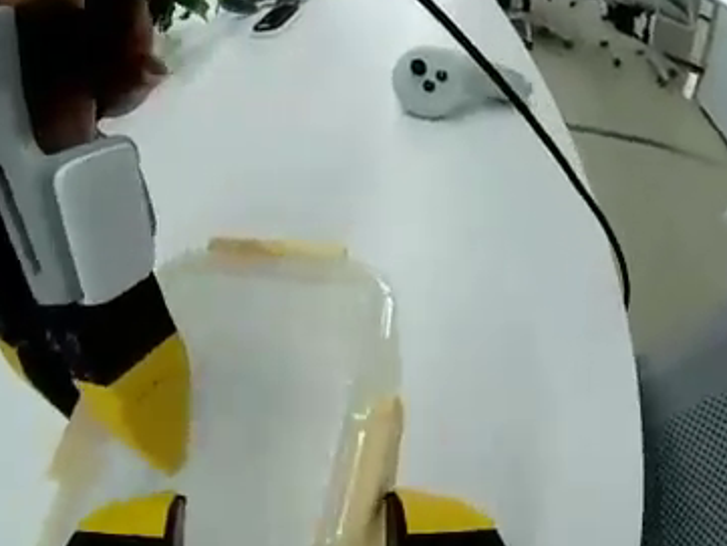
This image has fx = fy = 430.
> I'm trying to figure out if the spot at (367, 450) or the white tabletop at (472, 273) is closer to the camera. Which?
The spot at (367, 450).
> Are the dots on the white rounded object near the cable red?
No, they're black.
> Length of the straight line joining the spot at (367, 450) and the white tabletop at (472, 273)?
15.2 cm.
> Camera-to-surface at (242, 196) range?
31.2 cm.
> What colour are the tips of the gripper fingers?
The gripper fingertips are yellow.
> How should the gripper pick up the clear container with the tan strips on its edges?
Grip it gently by one of its side walls and lift it slowly, keeping it level.
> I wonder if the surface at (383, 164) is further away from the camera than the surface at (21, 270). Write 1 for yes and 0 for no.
1
